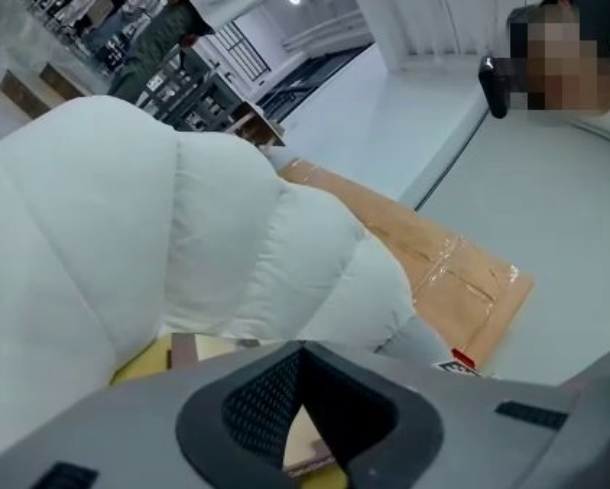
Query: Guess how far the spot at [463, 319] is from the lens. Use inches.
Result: approx. 29.9 inches
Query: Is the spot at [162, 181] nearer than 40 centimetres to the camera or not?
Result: yes
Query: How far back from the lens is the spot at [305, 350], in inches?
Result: approx. 3.8 inches
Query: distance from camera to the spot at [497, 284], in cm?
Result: approx. 74.2 centimetres
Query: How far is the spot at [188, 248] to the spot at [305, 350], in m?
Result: approx. 0.222 metres
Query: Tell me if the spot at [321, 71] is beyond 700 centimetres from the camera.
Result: no
